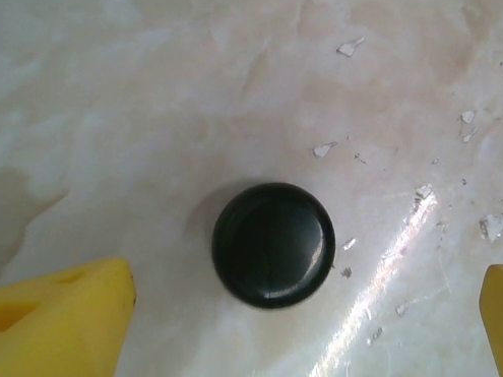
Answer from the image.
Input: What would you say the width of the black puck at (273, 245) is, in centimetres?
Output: 4.8 cm
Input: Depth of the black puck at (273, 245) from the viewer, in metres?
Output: 0.151 m
